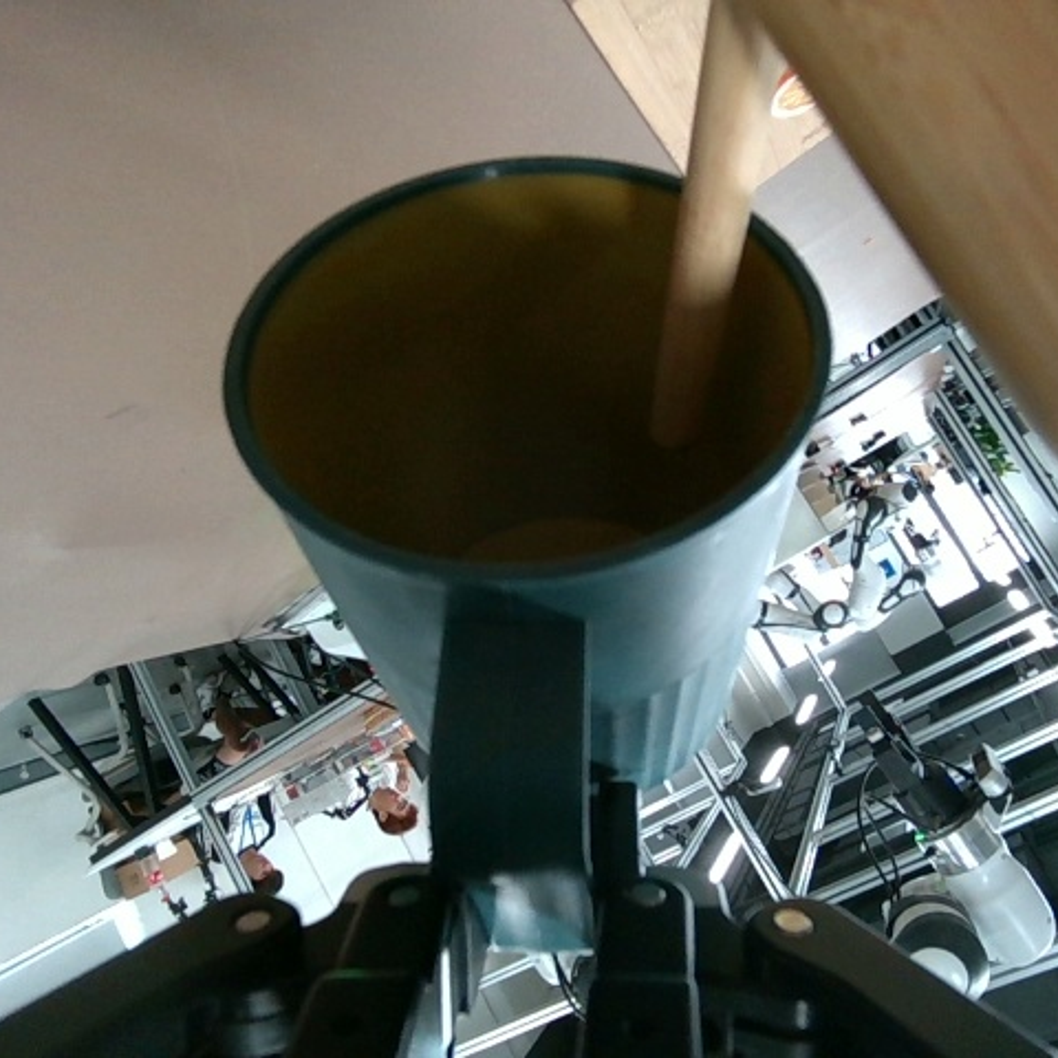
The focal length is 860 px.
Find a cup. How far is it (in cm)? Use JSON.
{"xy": [419, 616], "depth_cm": 10.4}
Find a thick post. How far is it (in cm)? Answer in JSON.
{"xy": [1034, 201], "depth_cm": 6.6}
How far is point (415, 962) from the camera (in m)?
0.101
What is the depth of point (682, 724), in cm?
14.1
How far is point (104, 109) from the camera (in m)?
0.332
